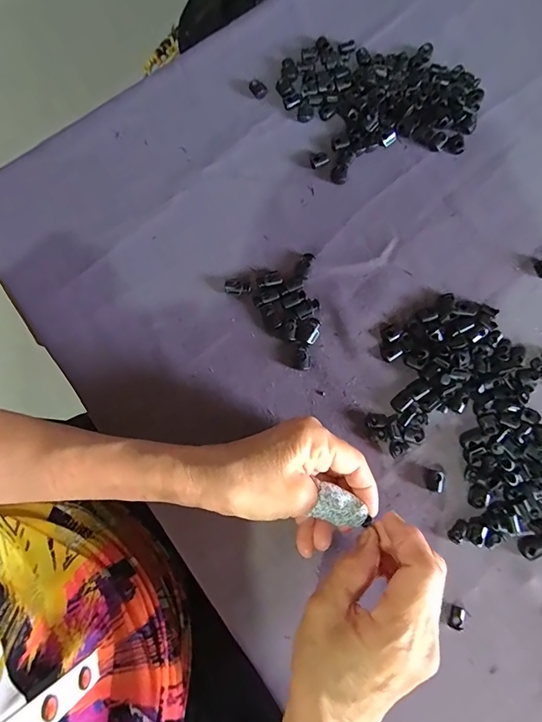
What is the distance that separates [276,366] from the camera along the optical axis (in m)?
0.32

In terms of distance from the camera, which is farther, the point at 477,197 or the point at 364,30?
the point at 364,30

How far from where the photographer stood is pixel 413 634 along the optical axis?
202 millimetres

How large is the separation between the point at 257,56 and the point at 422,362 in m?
0.32

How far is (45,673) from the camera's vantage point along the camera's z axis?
0.739 ft

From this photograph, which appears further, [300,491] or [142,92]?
[142,92]

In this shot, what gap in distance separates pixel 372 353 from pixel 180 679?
289mm

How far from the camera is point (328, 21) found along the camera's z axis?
0.40 m

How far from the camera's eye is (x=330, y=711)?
210 millimetres

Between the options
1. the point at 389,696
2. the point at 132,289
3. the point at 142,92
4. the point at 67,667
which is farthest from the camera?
the point at 142,92

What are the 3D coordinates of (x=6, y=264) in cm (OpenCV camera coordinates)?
(-22.1, -8.1, 34.9)

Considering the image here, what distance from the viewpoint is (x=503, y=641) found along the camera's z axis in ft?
0.92

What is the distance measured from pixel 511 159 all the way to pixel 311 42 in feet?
0.69

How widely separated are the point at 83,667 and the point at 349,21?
0.56 metres

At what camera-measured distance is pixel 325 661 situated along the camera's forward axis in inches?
8.54

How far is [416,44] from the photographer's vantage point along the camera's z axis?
0.39 metres

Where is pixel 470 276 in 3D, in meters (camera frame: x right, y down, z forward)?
(0.161, -0.068, 0.336)

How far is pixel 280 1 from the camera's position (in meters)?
0.40

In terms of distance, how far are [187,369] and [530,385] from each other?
0.843ft

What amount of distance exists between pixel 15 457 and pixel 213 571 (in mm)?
148

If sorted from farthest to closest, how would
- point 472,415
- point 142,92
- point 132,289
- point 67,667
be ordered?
point 142,92 → point 132,289 → point 472,415 → point 67,667

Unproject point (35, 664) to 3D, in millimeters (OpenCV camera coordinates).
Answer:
(-128, 166, 228)

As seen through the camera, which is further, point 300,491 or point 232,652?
point 232,652
